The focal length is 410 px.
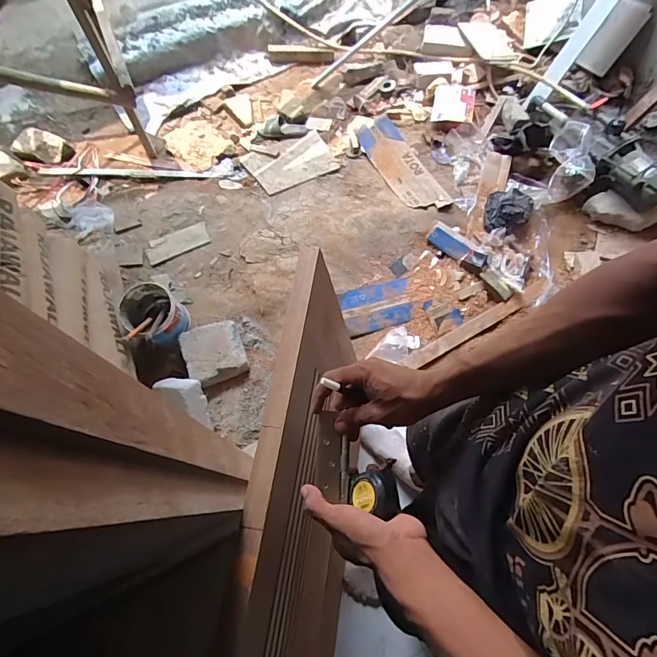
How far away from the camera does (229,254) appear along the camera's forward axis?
158.4cm

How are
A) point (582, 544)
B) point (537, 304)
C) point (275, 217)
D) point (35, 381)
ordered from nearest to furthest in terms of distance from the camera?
point (35, 381) → point (582, 544) → point (537, 304) → point (275, 217)

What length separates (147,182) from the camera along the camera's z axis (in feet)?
5.702

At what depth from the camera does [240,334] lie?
4.792 ft

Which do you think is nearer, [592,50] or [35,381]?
[35,381]

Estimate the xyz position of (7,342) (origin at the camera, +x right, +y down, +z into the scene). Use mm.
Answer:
(-121, 5, 155)

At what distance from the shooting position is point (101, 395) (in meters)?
0.217

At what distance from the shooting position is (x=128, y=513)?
0.693 ft

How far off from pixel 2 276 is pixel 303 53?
5.776ft

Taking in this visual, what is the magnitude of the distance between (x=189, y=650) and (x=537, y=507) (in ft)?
4.516

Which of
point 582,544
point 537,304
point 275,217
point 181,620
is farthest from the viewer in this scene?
point 275,217

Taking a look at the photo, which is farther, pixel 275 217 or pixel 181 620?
pixel 275 217

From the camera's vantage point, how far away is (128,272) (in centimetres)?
150.6

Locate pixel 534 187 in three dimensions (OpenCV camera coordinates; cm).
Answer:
(81.5, -55.6, 162.7)

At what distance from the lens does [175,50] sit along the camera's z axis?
6.038ft

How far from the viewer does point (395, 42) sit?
203.0 centimetres

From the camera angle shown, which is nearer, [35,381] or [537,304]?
[35,381]

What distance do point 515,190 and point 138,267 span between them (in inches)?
58.37

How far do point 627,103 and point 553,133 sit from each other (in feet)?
1.356

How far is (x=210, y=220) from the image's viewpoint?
1.646 m

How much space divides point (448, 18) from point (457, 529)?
242.3cm

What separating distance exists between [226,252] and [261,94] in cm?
89.9

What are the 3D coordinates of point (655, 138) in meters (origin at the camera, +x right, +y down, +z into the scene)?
(1.387, -0.806, 1.748)
